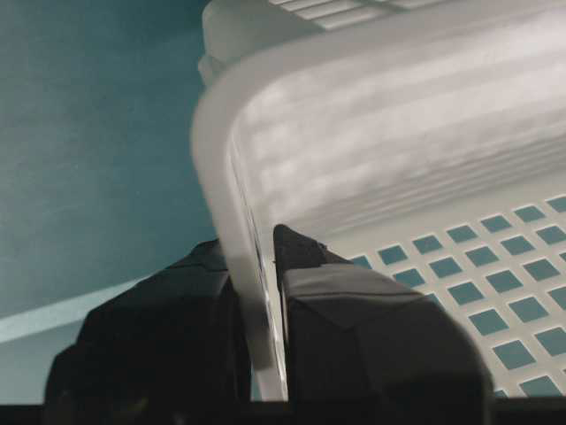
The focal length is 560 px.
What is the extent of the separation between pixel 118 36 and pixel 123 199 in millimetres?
68

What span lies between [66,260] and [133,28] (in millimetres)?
106

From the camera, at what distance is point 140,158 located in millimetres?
236

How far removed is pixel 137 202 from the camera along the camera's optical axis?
0.801 feet

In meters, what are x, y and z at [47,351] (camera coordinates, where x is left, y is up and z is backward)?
(0.108, -0.069, -0.269)

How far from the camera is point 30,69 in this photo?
211 millimetres

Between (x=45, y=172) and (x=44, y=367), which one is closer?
(x=45, y=172)

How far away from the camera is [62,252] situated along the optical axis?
24.7 centimetres

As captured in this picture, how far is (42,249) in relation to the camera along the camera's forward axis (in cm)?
24.5

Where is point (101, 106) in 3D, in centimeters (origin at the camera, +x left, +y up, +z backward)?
(6.8, 4.1, -22.3)

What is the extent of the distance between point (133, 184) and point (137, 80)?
0.147 ft

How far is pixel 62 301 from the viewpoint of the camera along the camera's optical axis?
25.8 cm

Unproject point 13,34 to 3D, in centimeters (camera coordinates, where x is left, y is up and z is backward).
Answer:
(9.5, 6.4, -20.4)

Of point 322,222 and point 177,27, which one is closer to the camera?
point 177,27

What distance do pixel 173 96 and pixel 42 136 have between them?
5.5 centimetres

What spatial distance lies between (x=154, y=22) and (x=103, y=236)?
9.5 cm

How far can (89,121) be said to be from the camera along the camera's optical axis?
224mm

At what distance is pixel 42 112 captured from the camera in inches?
8.62

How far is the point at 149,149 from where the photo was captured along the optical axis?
23.5 centimetres

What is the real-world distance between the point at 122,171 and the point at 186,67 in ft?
0.17

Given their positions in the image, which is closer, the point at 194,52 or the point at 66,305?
the point at 194,52
